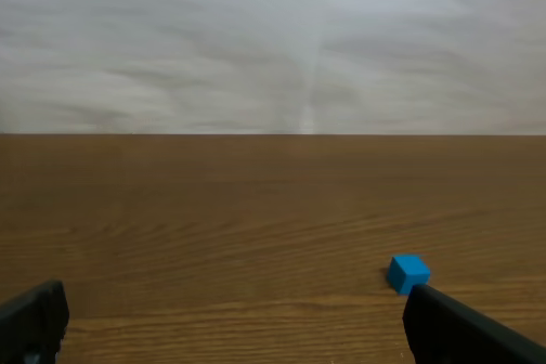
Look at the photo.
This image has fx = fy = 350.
<question>Ignoring left-right and up-down, how far ahead of the fingers along the approach axis is the blue cube? Answer in centimetres. Digits only.</question>
<answer>19.2</answer>
<question>to reach the blue cube do the jaws go right? Return a boolean.</question>
<answer>true</answer>
